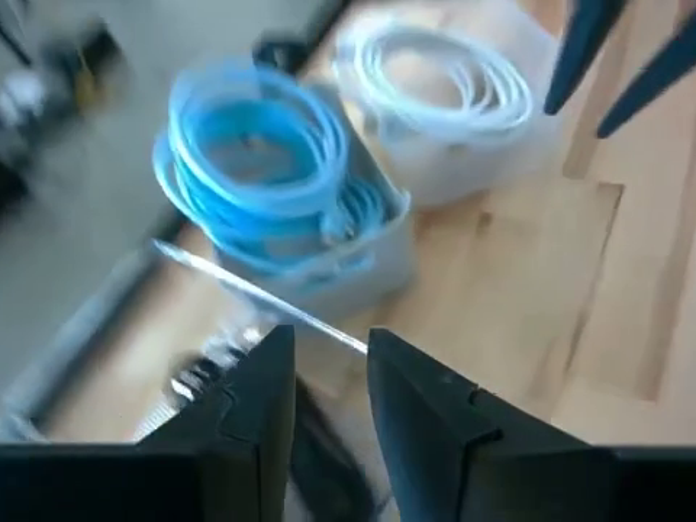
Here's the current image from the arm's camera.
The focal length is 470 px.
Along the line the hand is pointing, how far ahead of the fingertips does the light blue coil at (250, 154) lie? 0.339 m.
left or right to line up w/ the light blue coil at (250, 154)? I'd say left.
